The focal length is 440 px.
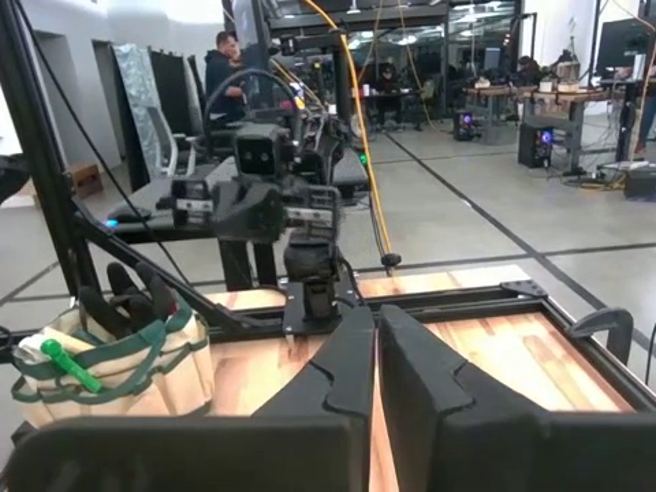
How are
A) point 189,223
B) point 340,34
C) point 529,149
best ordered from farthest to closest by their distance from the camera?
point 529,149
point 340,34
point 189,223

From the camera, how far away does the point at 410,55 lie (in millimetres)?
6200

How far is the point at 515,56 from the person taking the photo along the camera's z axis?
564.0 cm

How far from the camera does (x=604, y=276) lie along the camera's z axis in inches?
101.51

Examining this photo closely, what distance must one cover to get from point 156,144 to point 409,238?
2635mm

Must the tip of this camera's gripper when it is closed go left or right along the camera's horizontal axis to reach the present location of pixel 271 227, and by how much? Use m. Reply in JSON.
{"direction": "left", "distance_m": 0.069}

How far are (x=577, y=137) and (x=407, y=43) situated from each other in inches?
109.76

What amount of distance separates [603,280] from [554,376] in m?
2.352

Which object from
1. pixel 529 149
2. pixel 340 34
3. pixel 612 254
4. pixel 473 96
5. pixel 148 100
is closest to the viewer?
pixel 340 34

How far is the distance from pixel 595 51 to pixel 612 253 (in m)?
2.627

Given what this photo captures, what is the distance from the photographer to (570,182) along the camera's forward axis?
4.384m

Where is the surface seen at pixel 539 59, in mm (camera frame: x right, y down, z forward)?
(2672, -2358, 5535)

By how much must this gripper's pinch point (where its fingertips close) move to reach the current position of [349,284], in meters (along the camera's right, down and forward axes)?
(0.025, 0.048, 0.654)

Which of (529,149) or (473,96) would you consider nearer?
(529,149)

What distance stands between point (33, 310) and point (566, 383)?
9.913 feet

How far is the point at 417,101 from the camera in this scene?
256.09 inches

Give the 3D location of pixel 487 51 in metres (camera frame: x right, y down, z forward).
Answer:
(2.086, -2.548, 5.747)

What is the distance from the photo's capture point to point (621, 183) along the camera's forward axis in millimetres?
4071

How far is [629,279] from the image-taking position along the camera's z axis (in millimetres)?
2520

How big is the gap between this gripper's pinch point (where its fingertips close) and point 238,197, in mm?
357

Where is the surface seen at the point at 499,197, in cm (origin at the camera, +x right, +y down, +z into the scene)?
(160.9, -45.4, 412.0)

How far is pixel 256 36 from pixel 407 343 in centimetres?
126.7

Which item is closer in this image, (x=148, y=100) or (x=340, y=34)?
(x=340, y=34)

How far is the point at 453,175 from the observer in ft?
16.427

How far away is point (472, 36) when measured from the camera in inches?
229.66

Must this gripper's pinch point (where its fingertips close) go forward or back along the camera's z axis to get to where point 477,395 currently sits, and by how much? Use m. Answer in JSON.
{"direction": "back", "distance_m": 0.046}

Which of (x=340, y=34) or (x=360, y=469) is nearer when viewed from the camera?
(x=360, y=469)
